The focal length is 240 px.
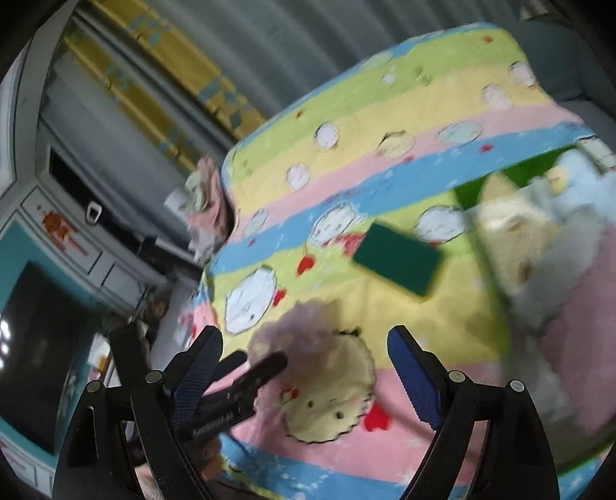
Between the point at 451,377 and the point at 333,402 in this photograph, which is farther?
the point at 333,402

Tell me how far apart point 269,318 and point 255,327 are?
35 millimetres

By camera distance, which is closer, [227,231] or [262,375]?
[262,375]

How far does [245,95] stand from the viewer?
0.851 metres

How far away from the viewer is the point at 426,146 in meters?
0.393

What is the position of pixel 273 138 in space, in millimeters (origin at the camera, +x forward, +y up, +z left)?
(618, 362, 96)

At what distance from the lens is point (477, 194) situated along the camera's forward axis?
19.6 centimetres

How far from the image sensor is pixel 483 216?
0.599ft

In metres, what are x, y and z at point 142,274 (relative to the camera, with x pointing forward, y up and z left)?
(2.118, -0.119, 1.762)

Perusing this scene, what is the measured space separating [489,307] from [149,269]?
2.718m

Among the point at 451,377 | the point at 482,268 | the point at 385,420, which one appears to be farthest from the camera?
the point at 482,268

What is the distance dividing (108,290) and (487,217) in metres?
2.682

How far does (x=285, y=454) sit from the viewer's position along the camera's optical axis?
204 millimetres

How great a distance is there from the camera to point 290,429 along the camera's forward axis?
0.226 meters

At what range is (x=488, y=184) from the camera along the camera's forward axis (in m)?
0.174

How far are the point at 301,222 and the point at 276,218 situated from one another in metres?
0.119

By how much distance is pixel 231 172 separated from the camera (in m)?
0.723
